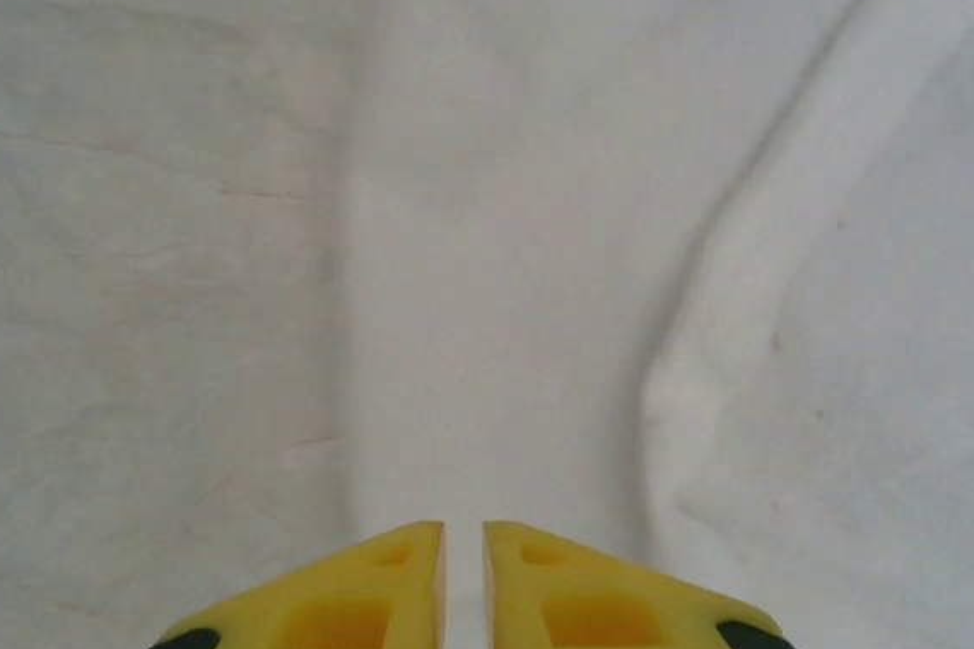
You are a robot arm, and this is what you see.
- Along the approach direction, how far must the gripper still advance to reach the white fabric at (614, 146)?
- Still 4.0 in.
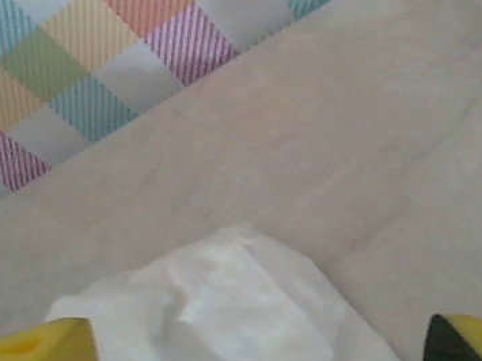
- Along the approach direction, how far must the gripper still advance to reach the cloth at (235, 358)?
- Still 7.1 in.
